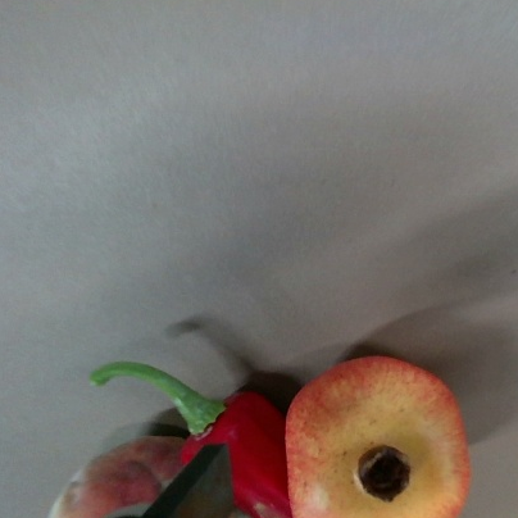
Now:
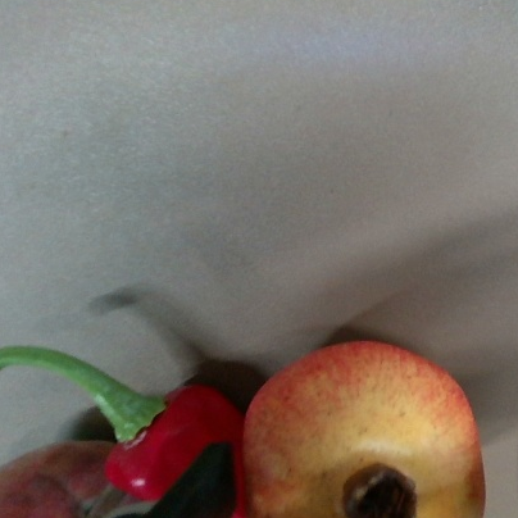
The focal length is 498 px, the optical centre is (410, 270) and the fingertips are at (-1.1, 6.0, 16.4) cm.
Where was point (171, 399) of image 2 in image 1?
[228, 402]
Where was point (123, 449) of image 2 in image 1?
[195, 440]
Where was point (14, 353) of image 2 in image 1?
[117, 367]
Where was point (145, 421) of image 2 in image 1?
[211, 418]
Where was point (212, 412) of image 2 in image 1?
[260, 412]
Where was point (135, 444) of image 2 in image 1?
[204, 436]
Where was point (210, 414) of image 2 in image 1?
[259, 413]
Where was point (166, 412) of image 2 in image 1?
[226, 412]
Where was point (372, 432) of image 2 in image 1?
[379, 423]
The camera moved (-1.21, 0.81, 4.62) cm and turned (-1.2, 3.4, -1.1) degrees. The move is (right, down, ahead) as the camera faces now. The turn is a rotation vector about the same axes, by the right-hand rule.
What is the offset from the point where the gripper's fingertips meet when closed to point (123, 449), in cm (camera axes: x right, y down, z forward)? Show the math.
Match in image 1: (195, 440)
Lens distortion: small
With the camera's turn undone = (195, 440) rotated by (1.2, -3.4, 1.1) degrees = (157, 429)
Disparity in x = 157 - 123 = 34 px
Pixels from centre = 157 - 410 = -253 px
Depth = (focal length · move right - pixels from centre · move ahead) / disparity = (498 · (-1.21) - (-253) · 4.62) / 34 = (-602.58 - (-1168.86)) / 34 = 566.28 / 34 = 16.7 cm
Right of the camera ≈ -9.8 cm
Down from the camera ≈ 6.1 cm
Offset = (right, down, depth) - fingertips = (-9.8, 6.1, 16.7) - (-1.1, 6.0, 16.4) = (-8.7, 0.1, 0.3) cm
Between the fingers? no
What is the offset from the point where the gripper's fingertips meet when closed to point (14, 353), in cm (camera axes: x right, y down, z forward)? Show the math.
Match in image 1: (117, 367)
Lens distortion: small
With the camera's turn undone = (117, 367) rotated by (1.2, -3.4, 1.1) degrees = (75, 354)
Disparity in x = 75 - 14 = 61 px
Pixels from centre = 75 - 410 = -335 px
Depth = (focal length · move right - pixels from centre · move ahead) / disparity = (498 · (-1.21) - (-335) · 4.62) / 61 = (-602.58 - (-1547.7)) / 61 = 945.12 / 61 = 15.5 cm
Right of the camera ≈ -12.5 cm
Down from the camera ≈ 2.6 cm
Offset = (right, down, depth) - fingertips = (-12.5, 2.6, 15.5) - (-1.1, 6.0, 16.4) = (-11.4, -3.4, -0.9) cm
Between the fingers? no
